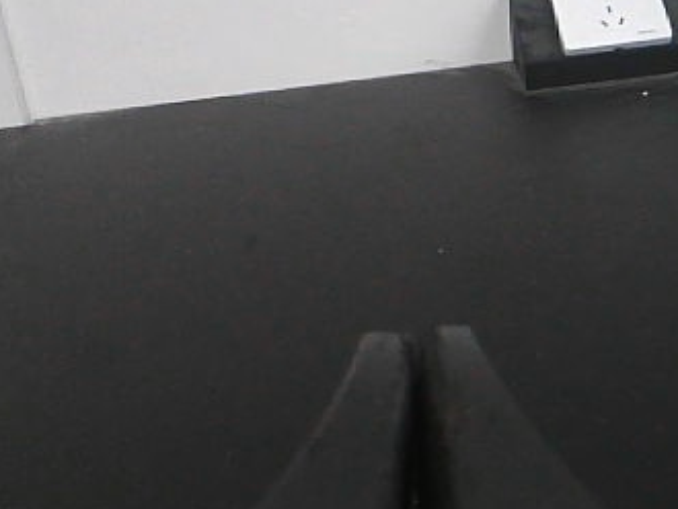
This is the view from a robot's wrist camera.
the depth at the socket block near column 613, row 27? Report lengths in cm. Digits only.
76.7

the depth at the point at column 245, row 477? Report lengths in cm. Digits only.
41.0

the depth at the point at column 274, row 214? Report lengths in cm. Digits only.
63.7

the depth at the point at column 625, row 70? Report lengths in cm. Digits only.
76.4

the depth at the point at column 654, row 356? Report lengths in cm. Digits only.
43.6

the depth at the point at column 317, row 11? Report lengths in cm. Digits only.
84.7

